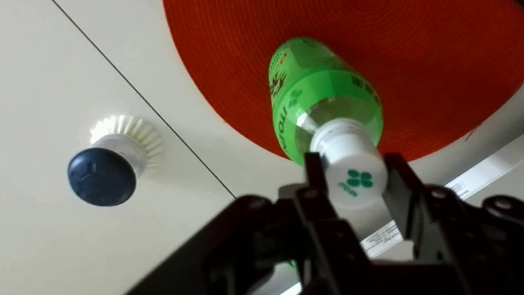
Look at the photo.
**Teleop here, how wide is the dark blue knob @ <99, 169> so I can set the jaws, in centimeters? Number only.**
5.5

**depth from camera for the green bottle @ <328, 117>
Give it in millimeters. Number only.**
202

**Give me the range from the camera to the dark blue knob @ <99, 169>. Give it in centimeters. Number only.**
31.7

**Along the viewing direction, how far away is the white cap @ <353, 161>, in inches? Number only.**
6.3

